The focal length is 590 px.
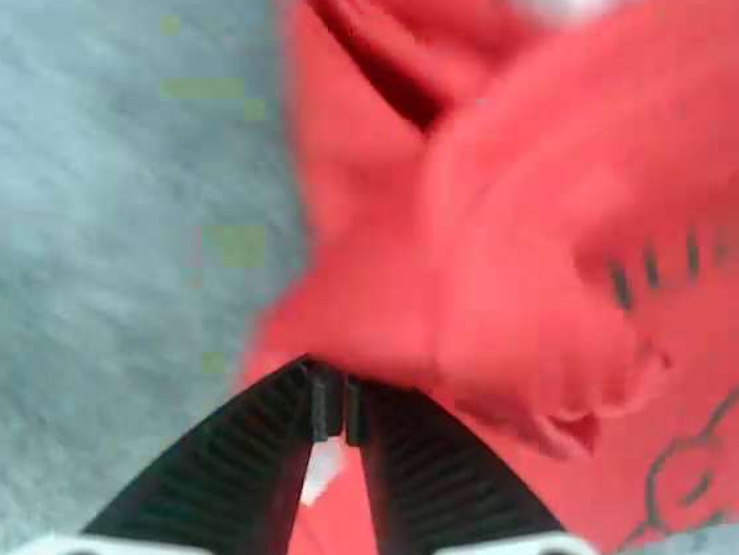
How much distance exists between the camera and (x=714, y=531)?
19.0 centimetres

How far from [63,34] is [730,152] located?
14.5 centimetres

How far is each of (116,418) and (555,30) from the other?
0.156 meters

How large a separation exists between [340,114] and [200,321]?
0.069m

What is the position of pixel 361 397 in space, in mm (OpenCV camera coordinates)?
(-2, 24, 118)

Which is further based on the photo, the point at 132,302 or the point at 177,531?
the point at 132,302

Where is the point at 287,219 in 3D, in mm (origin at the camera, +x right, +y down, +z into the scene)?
(-20, -14, 144)

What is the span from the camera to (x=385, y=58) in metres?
0.122

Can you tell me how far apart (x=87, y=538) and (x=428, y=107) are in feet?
0.325

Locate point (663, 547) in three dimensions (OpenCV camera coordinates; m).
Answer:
(0.096, 0.089, 0.195)

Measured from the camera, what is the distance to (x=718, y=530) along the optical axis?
0.190m

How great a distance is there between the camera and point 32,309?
0.161 meters

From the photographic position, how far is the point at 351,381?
0.124 metres

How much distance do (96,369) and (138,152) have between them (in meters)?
0.068

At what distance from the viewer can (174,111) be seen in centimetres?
13.2

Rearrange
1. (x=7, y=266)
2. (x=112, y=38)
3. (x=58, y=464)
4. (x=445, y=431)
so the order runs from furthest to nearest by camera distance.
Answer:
(x=58, y=464)
(x=7, y=266)
(x=112, y=38)
(x=445, y=431)

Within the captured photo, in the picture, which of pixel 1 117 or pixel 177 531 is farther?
pixel 1 117

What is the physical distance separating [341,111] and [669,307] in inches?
3.75

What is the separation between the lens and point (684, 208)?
0.446 feet

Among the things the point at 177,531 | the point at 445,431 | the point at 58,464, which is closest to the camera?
the point at 177,531

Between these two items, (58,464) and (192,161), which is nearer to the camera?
(192,161)

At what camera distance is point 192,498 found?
0.287 ft

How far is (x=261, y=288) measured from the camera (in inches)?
6.06
